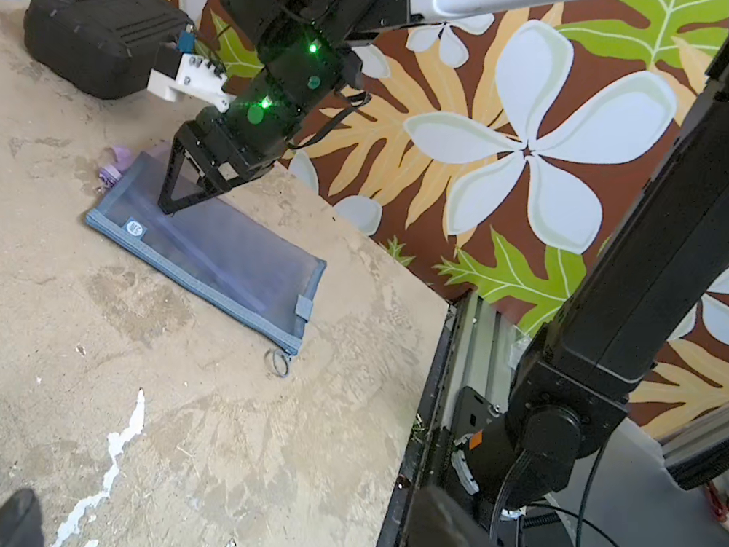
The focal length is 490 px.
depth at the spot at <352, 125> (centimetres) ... 72
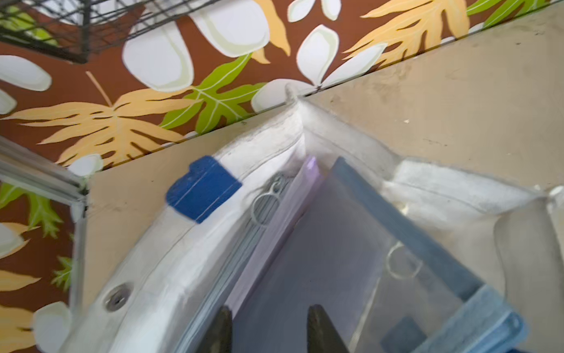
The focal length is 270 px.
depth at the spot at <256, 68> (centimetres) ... 40
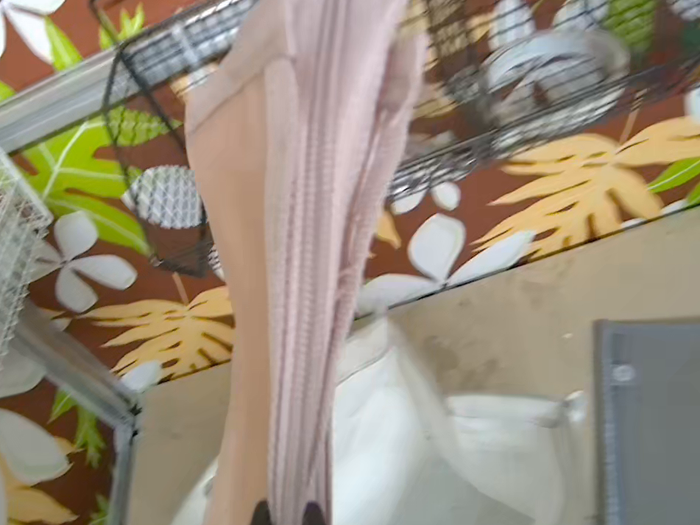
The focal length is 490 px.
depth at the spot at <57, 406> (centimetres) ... 58
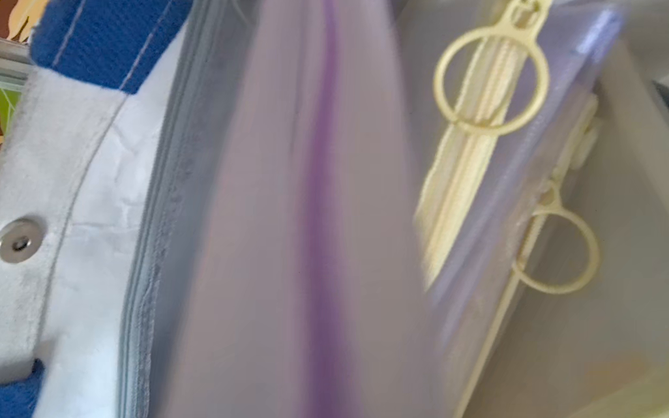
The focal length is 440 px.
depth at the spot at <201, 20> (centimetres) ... 11
